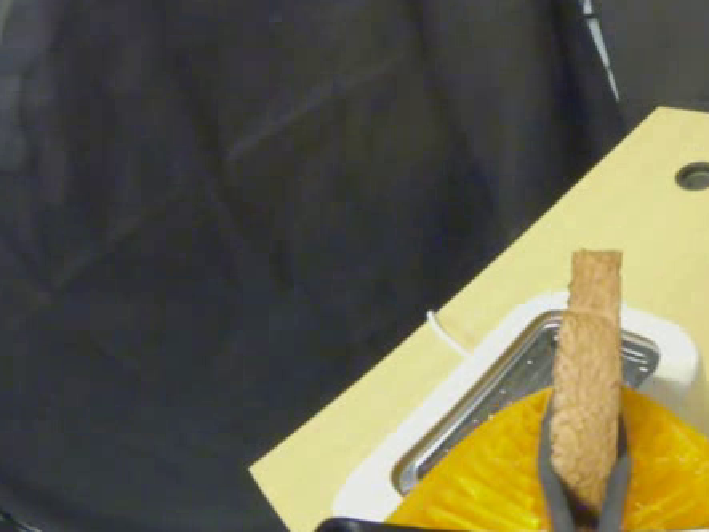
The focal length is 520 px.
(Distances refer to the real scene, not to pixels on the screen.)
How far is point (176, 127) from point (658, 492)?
0.69 meters

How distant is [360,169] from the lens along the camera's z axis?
29.04 inches

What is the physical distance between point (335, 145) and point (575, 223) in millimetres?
349

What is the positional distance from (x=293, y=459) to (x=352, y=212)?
399mm

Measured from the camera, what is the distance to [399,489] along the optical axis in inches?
9.67

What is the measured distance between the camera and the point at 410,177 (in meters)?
0.76

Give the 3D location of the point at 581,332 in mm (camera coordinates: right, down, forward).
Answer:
(52, 19, 114)

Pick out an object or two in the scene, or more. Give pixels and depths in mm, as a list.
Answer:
- white toaster [528, 364]: 272 mm

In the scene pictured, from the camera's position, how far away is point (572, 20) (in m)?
0.68

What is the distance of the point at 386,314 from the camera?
83.3 cm

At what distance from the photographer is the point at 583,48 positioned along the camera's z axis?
70.1 cm

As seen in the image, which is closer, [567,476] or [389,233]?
[567,476]

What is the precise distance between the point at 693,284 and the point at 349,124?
1.649 feet

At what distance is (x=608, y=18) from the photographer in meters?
0.64

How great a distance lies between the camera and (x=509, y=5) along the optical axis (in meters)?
0.64

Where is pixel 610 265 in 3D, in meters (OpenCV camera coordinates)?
(0.066, 0.001, 0.126)

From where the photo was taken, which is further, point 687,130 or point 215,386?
point 215,386

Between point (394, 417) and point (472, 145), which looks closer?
point (394, 417)
